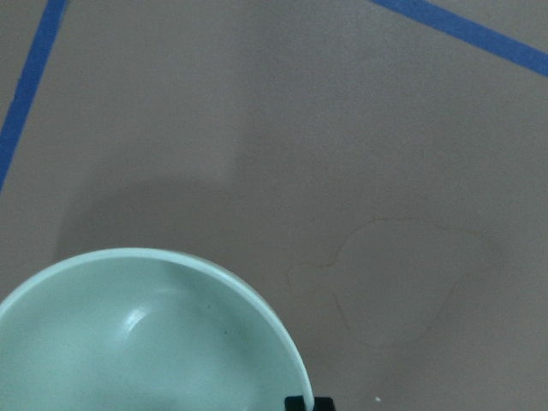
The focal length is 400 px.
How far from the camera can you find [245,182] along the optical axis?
0.649 feet

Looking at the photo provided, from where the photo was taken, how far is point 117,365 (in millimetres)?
188

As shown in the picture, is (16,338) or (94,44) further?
(94,44)

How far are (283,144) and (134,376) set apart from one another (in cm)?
13.4

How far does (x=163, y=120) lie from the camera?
19.6 cm

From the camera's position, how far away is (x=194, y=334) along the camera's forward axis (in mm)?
193

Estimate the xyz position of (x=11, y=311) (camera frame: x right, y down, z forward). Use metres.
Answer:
(-0.104, 0.043, 0.156)

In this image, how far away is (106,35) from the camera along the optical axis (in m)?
0.193

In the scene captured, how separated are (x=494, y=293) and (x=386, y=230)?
6.4cm

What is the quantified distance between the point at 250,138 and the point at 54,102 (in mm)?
99

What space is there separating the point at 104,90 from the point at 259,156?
0.083 metres

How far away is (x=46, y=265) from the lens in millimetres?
202

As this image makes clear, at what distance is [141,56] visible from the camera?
0.194m

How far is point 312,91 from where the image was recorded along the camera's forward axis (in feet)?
0.637

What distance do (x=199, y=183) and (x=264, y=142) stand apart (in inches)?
1.50

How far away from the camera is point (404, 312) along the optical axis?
20.2 cm

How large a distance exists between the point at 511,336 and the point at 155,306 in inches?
7.12

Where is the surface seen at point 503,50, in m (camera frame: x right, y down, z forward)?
(0.112, -0.075, 0.192)

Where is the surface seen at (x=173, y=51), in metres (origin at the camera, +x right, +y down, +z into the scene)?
(-0.049, -0.075, 0.193)

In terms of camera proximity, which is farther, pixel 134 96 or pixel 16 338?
pixel 134 96

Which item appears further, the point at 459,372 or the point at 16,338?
the point at 459,372
